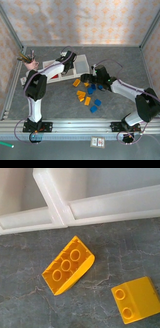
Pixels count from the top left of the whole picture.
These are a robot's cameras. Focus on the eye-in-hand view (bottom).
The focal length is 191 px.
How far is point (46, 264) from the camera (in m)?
0.257
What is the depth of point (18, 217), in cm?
24.4
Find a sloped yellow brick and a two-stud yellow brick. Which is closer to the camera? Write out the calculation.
Sloped yellow brick: at (68, 265), depth ≈ 21.7 cm
Two-stud yellow brick: at (137, 299), depth ≈ 16.1 cm
Depths: 16.1 < 21.7
Closer: two-stud yellow brick
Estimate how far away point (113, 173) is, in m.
0.229
